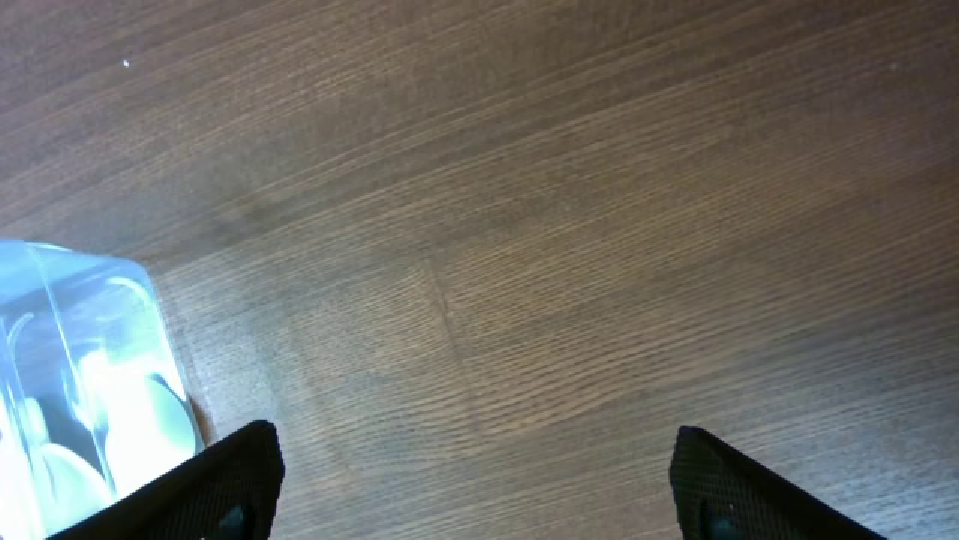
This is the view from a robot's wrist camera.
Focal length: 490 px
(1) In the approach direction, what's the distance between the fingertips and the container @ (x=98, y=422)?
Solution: 140 mm forward.
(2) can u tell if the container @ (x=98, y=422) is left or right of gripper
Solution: The answer is left.
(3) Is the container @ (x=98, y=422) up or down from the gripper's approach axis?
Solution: Go down.
